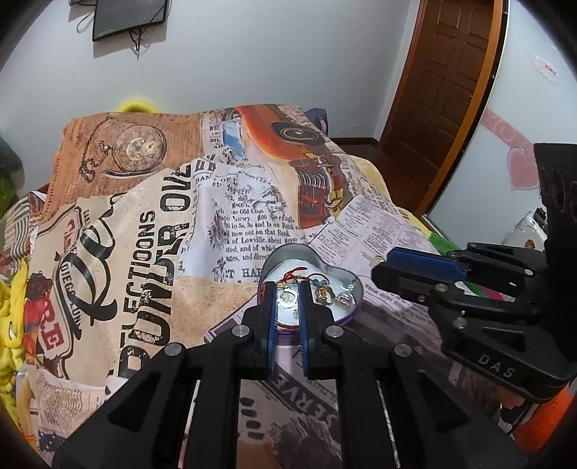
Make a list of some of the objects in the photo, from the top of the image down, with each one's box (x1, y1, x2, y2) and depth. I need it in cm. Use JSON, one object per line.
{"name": "heart-shaped metal tin", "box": [257, 243, 364, 336], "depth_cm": 23.2}
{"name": "gold pendant", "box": [316, 285, 335, 306], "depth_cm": 20.0}

